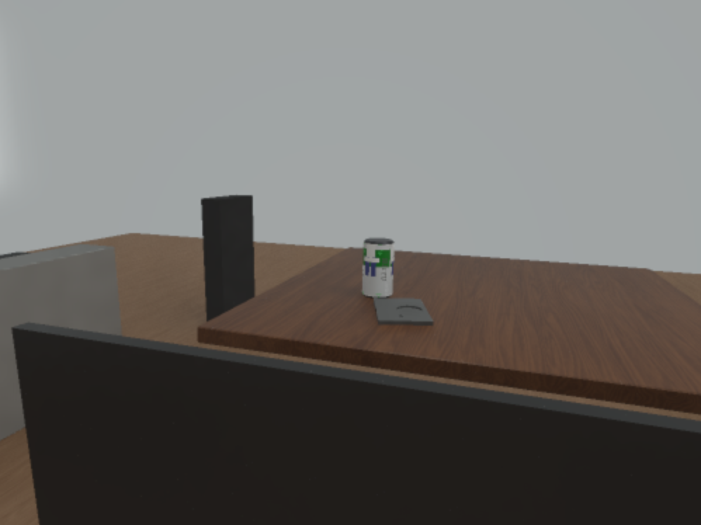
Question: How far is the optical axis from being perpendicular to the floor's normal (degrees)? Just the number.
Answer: 11

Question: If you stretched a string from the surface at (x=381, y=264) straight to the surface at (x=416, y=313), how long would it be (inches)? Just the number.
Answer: 6.1

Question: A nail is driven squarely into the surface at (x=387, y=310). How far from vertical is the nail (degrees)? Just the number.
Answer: 0

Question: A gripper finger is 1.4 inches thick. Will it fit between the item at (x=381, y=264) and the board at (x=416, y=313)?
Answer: no

